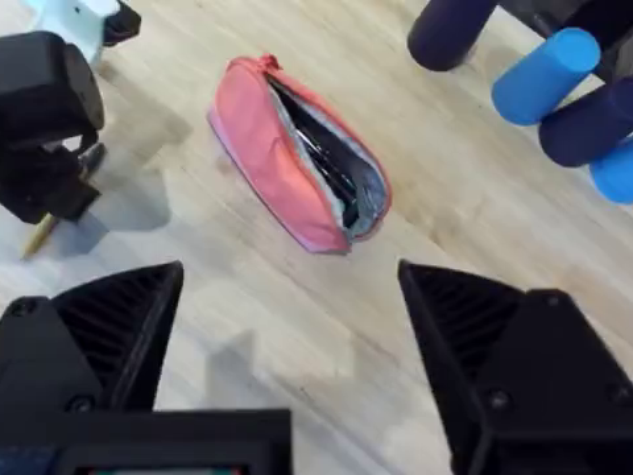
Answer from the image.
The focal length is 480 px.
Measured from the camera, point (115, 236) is 0.499 m away.
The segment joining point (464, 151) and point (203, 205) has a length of 0.313 m.
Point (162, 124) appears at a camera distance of 0.532 m.
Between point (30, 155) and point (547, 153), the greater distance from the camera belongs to point (547, 153).
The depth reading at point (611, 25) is 1.440 m.
